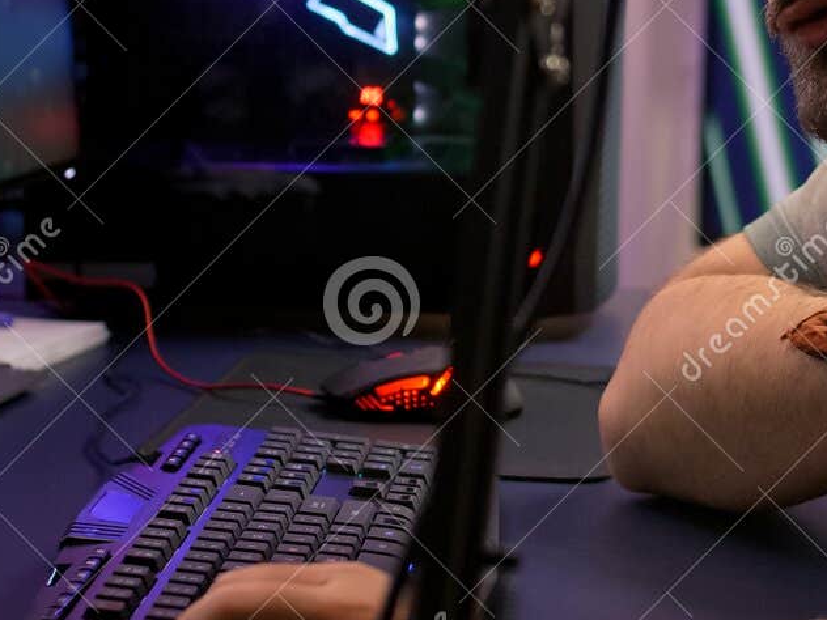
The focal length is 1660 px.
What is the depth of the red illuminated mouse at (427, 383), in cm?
129.7
